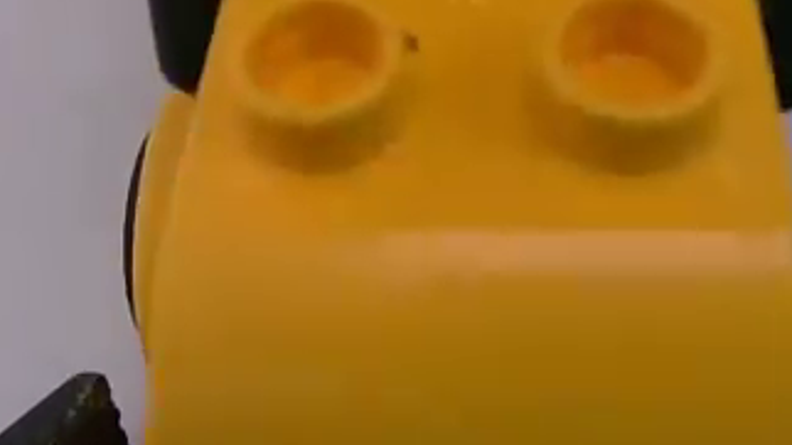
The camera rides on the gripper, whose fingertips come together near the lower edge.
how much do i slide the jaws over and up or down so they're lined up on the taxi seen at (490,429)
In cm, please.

right: 0.4 centimeters; up: 3.7 centimeters

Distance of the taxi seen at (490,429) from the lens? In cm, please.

4.7 centimeters

